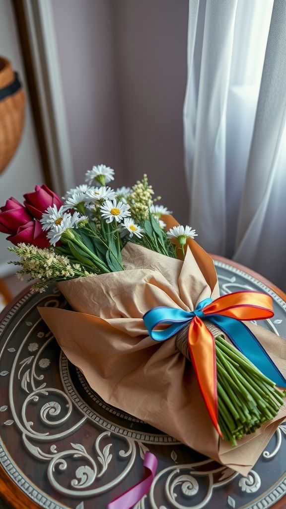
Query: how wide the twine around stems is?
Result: roughly 62 mm
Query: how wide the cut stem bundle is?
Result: roughly 75 mm
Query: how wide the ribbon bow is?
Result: roughly 183 mm
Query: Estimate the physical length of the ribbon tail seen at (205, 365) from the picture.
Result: roughly 156 mm
